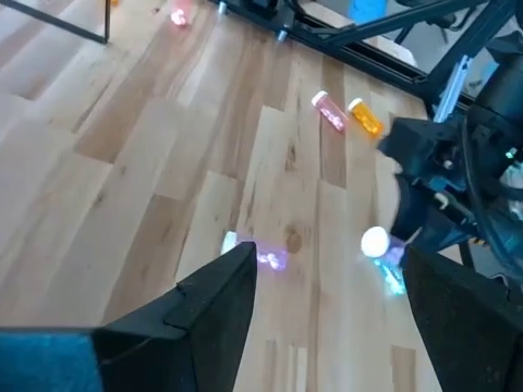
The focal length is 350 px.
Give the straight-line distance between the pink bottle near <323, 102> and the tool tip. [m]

Close to 0.45 m.

